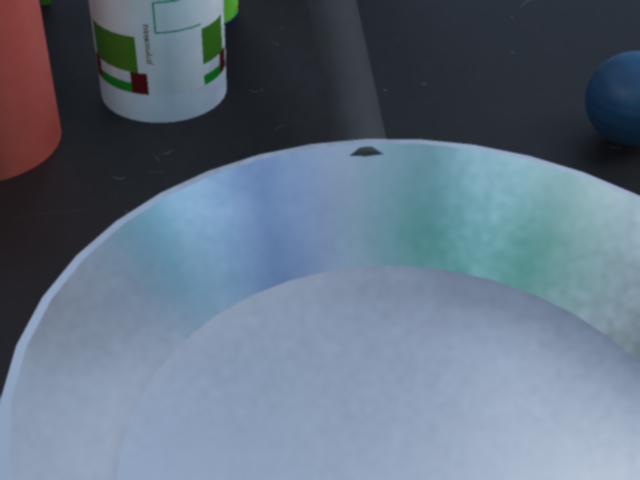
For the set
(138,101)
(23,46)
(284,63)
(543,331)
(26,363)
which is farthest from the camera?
(284,63)

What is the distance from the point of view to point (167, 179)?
426 mm

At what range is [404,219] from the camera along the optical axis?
0.376m

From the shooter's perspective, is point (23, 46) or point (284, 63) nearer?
point (23, 46)

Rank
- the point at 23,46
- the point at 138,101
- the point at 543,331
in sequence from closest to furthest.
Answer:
1. the point at 543,331
2. the point at 23,46
3. the point at 138,101

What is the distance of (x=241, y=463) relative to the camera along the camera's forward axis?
305 mm

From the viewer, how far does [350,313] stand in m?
0.358

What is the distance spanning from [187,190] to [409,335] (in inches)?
3.73

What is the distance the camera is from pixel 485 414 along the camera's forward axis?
0.322m

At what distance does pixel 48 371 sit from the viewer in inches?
11.40

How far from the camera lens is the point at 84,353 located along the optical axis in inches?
12.07

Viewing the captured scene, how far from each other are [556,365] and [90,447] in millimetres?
160

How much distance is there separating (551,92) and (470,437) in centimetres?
23.4

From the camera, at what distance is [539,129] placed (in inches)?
18.28

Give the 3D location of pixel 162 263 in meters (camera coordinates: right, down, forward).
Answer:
(-0.055, 0.008, 0.340)

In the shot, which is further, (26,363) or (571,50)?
(571,50)

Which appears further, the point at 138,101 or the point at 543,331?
the point at 138,101

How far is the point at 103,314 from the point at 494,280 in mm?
149

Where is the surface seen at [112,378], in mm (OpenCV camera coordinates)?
(-67, 45, 315)

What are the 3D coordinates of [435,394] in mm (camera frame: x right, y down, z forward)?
(39, 52, 329)

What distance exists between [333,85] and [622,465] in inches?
7.27

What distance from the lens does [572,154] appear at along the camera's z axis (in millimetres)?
449

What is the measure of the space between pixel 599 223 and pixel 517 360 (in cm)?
6.0
